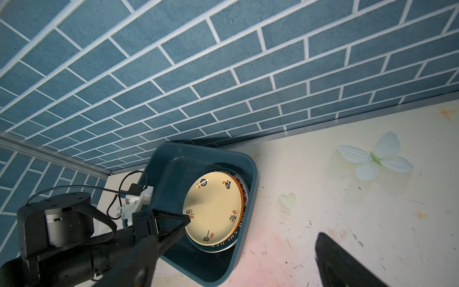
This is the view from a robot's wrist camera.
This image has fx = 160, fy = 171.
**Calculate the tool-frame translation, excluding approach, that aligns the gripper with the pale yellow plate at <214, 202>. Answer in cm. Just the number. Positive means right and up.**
-4.4, -19.6

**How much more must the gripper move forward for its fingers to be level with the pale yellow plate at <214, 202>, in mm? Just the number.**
232

